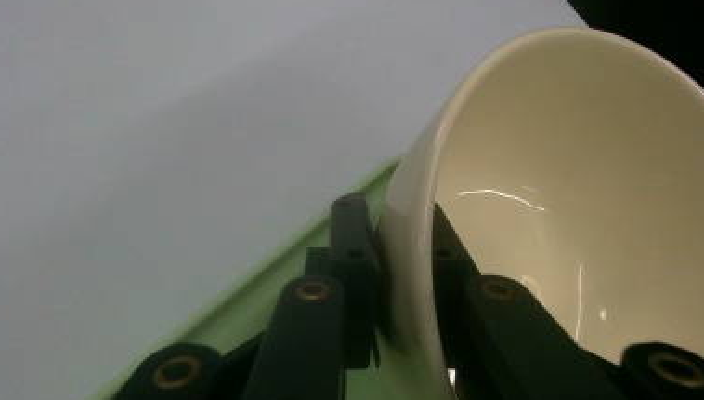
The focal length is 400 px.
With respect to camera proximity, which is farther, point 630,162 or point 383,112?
point 383,112

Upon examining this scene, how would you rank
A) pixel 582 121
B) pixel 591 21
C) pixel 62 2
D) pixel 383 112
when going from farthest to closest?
pixel 591 21
pixel 383 112
pixel 62 2
pixel 582 121

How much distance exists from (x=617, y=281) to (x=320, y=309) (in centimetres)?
9.7

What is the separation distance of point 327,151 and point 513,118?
0.242 feet

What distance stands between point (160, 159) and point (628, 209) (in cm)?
14.5

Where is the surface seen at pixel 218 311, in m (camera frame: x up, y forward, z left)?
(-0.033, 0.119, 0.040)

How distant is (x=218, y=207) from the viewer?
136 millimetres

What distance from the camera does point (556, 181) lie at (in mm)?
129

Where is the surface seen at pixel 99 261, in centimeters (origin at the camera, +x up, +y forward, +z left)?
(-1.8, 11.6, 7.4)

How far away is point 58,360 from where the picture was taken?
0.342 feet

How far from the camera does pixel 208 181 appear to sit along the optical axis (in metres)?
0.138

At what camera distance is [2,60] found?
12.2cm

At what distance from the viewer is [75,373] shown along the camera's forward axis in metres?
0.105

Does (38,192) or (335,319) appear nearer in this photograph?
(335,319)

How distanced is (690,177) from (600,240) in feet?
0.093

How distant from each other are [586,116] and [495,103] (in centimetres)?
2.6

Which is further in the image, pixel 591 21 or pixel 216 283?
pixel 591 21

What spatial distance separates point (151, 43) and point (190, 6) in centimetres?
2.5

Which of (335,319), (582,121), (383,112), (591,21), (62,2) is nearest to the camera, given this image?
(335,319)

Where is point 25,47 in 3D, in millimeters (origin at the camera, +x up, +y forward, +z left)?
(49, 126, 105)

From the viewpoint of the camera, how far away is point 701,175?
0.333ft

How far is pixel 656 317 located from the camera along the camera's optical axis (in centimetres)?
10.7

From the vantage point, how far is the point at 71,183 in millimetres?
119
